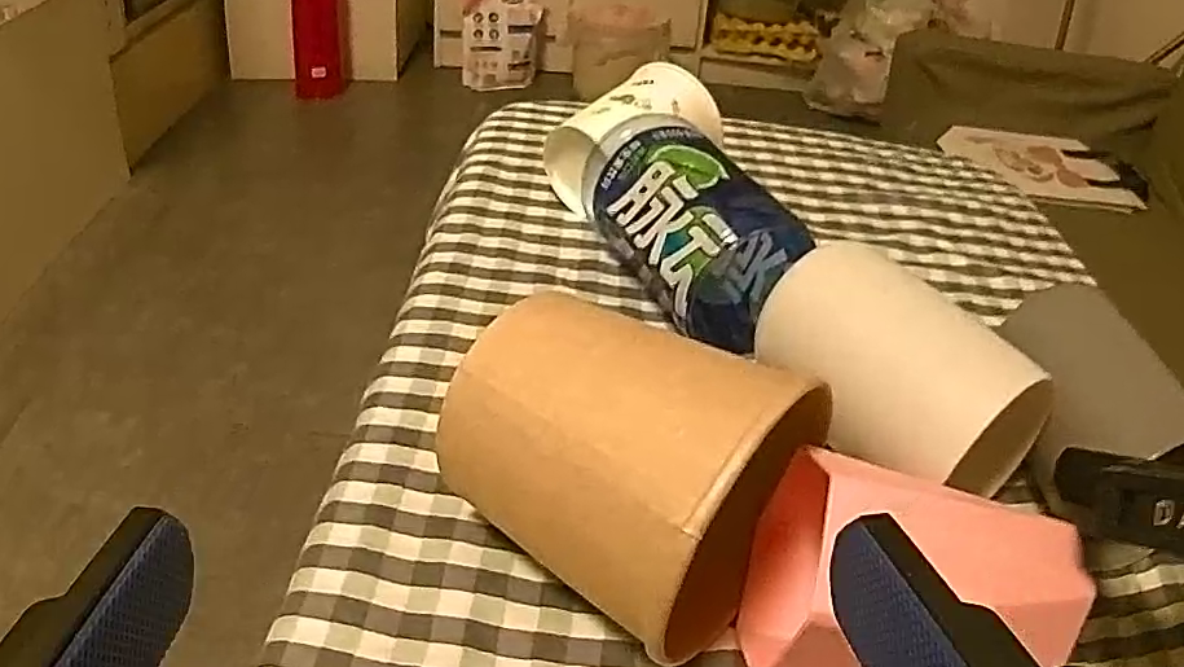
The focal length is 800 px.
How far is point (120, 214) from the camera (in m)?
1.425
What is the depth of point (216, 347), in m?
1.120
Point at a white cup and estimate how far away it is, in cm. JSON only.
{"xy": [664, 87], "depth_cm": 41.8}
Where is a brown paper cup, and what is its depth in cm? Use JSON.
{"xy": [613, 444], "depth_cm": 18.8}
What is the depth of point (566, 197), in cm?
42.7
